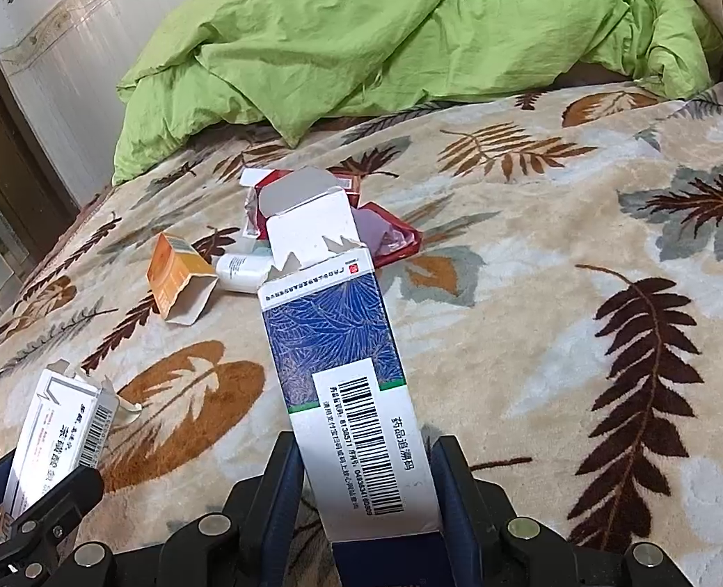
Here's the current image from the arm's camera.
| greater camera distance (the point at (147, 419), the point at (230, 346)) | the point at (230, 346) |
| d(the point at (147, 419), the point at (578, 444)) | 249 mm |
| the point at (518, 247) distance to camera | 274 mm |
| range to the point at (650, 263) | 223 mm |
